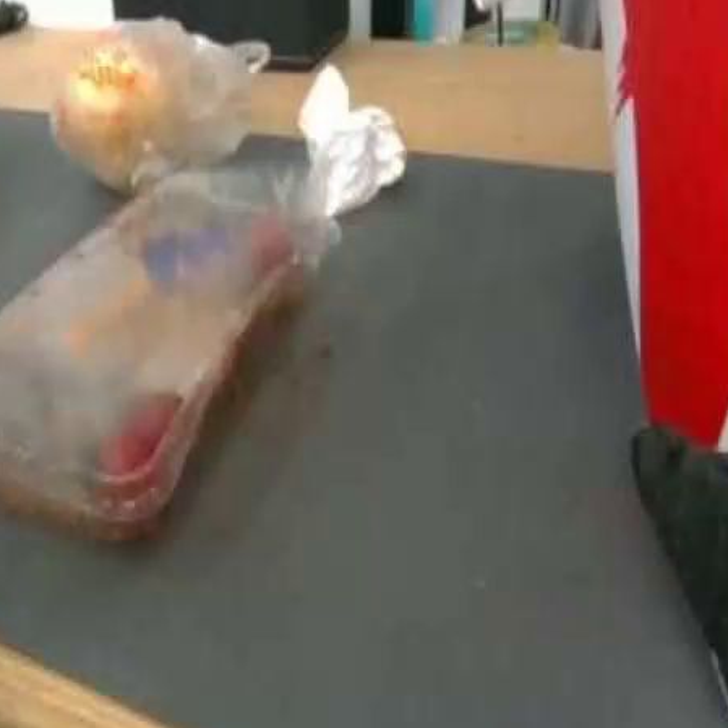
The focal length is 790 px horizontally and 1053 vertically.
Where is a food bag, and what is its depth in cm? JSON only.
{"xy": [91, 378], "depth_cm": 31.0}
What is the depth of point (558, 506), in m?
0.287
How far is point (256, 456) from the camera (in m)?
0.320
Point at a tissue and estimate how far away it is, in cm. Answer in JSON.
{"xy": [357, 143], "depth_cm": 45.8}
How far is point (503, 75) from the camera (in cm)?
66.1
